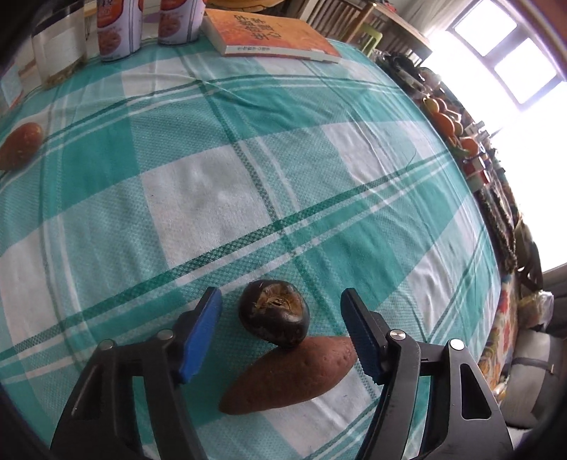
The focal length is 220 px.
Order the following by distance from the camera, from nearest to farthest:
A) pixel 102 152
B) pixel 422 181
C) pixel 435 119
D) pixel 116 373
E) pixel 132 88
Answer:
pixel 116 373, pixel 102 152, pixel 132 88, pixel 422 181, pixel 435 119

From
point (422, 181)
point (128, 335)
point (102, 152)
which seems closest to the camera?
point (128, 335)

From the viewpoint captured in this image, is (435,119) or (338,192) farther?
(435,119)

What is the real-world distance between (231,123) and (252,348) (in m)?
0.18

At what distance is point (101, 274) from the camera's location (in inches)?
4.06

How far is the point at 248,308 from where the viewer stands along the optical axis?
0.11m

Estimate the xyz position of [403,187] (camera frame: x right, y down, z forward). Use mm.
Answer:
(145, -56, 225)

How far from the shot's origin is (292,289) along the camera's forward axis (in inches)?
4.63

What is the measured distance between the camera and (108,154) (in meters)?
0.13

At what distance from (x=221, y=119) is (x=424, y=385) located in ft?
1.10

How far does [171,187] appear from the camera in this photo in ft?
0.45

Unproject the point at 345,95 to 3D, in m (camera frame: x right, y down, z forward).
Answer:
(0.091, -0.194, 0.250)

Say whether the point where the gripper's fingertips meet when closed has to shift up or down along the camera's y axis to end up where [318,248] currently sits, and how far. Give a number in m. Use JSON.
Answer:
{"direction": "up", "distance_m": 0.024}

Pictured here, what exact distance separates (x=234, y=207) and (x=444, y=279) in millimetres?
252

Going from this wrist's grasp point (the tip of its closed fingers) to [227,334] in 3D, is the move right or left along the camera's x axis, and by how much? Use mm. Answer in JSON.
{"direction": "left", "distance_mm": 32}

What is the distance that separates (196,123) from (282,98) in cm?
10.0

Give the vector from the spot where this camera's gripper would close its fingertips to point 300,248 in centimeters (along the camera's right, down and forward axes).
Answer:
(1.5, -2.5, 2.6)

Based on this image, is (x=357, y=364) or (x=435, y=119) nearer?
(x=357, y=364)

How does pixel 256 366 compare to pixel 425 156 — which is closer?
pixel 256 366

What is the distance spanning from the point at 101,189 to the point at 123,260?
0.06 metres

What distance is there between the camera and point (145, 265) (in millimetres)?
116

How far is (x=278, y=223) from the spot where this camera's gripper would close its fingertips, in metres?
0.05

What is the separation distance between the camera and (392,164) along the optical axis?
23.1cm

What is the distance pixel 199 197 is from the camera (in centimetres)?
14.2

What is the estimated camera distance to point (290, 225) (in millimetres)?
159

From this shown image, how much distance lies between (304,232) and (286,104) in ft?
0.46

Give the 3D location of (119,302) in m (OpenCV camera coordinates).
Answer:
(-0.099, 0.042, 0.103)
